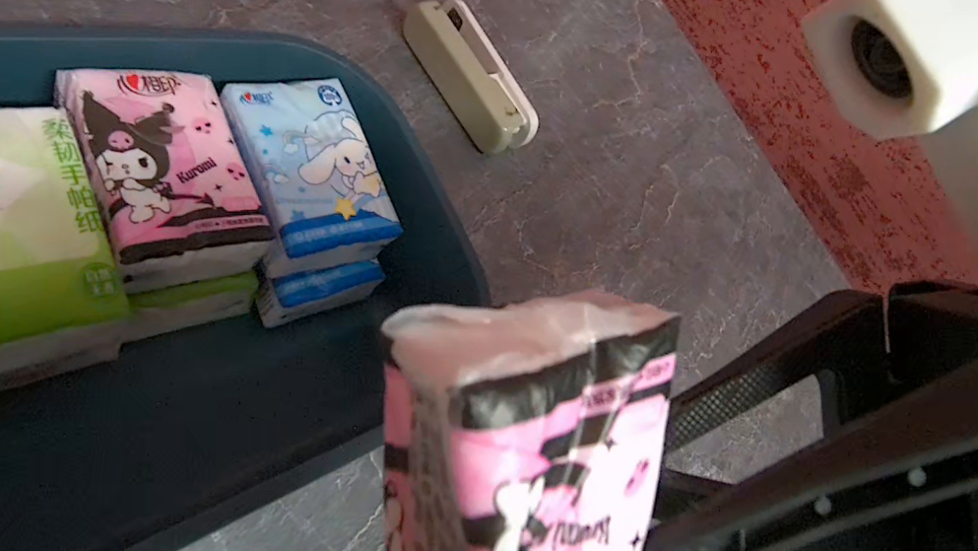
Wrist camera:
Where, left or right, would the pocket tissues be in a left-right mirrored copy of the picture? Right
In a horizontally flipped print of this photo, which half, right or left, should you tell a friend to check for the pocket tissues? Right
